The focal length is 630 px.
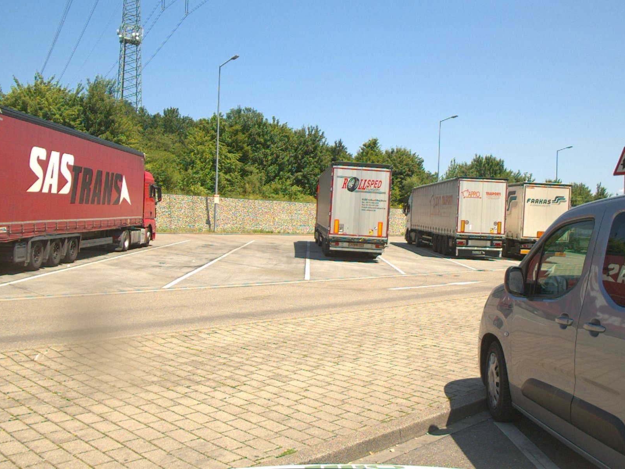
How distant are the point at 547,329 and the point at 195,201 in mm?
44741

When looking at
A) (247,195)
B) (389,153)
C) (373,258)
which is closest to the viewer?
(373,258)

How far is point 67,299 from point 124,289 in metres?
2.22

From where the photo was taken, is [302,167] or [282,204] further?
[302,167]

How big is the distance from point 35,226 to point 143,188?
10919 millimetres

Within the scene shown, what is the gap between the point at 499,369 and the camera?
206 inches

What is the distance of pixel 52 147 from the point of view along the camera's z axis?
1833cm

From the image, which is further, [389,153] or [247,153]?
[389,153]

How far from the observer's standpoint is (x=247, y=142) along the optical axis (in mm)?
57243

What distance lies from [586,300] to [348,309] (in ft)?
26.2

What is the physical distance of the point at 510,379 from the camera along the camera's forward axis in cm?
505

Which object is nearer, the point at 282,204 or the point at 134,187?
the point at 134,187

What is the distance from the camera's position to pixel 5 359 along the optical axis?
631 cm

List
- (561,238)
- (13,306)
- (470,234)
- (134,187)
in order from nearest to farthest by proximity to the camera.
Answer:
(561,238) → (13,306) → (134,187) → (470,234)

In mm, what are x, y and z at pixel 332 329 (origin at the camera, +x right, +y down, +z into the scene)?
(278, 1246, 8730)

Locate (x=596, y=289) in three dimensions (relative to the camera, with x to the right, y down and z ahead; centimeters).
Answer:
(168, 31, 370)

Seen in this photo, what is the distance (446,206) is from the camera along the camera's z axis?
34.5m

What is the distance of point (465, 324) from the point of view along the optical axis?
9.59 meters

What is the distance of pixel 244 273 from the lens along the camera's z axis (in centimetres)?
1974

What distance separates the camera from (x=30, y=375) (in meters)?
5.72

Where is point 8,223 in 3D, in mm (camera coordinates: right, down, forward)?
(-7526, -262, 15721)

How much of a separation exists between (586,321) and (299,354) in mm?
3781

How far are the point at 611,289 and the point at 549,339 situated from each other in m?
0.77
